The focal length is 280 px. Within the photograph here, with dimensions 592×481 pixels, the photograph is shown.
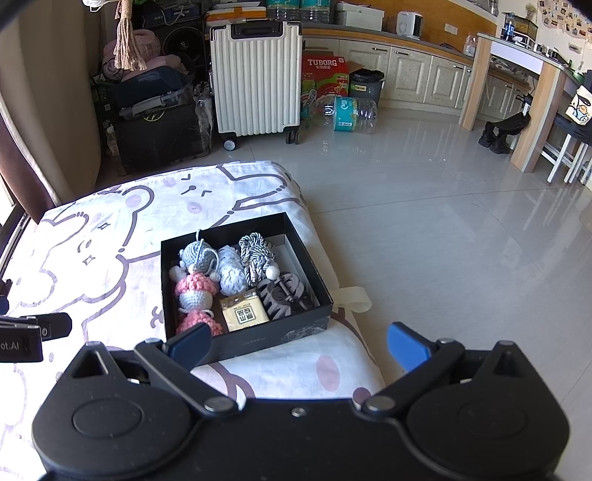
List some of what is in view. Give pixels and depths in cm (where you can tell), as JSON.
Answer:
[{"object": "white suitcase", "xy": [255, 78], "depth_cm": 87.5}, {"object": "cartoon bear blanket", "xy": [93, 237], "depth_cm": 46.6}, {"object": "water bottle pack", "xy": [346, 113]}, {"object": "yellow packet", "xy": [244, 315], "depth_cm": 34.0}, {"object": "black open box", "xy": [259, 342], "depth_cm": 31.8}]

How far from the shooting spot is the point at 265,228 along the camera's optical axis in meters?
0.426

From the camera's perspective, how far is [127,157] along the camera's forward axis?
0.870 metres

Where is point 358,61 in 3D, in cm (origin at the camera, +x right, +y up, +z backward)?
(33.7, 116.1, -131.3)

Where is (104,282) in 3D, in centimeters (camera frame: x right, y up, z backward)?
(-34.3, -4.5, -38.9)

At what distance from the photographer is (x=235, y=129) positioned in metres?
1.020

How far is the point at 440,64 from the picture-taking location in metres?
1.382

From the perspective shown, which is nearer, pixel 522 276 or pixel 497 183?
pixel 522 276

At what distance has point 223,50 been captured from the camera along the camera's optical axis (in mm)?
759

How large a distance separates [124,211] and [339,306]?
1.647 feet

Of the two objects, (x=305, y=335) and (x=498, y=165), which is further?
(x=498, y=165)

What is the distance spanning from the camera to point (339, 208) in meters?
0.819

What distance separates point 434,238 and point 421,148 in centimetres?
66.2

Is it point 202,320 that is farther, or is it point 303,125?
point 303,125

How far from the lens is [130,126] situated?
0.807 meters

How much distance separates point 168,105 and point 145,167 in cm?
26.0

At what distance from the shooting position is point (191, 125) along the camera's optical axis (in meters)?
0.902

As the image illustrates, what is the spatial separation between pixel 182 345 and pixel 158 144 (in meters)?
1.050
